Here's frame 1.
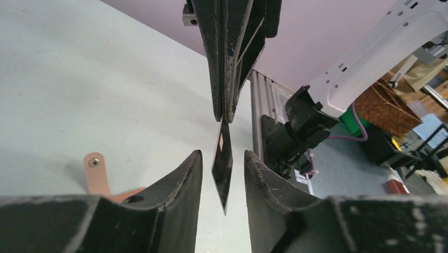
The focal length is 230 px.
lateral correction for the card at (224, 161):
0.1 centimeters right
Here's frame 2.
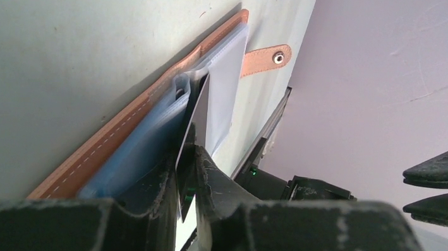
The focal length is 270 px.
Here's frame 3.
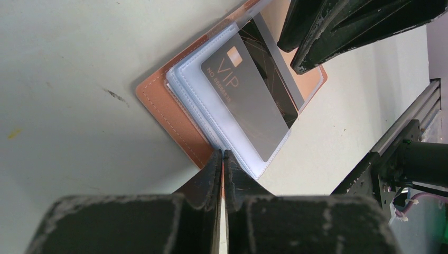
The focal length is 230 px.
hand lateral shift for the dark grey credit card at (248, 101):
1.8 centimeters right
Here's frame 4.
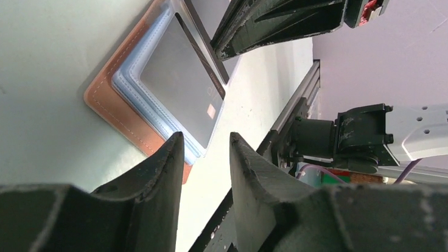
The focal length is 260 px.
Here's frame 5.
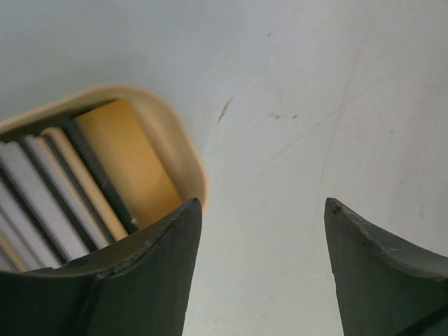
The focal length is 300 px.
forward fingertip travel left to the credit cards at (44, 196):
1.2 centimeters
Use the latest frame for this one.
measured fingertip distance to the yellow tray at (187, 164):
9.8 centimeters
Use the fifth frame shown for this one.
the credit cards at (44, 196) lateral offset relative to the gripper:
12.0 centimeters left
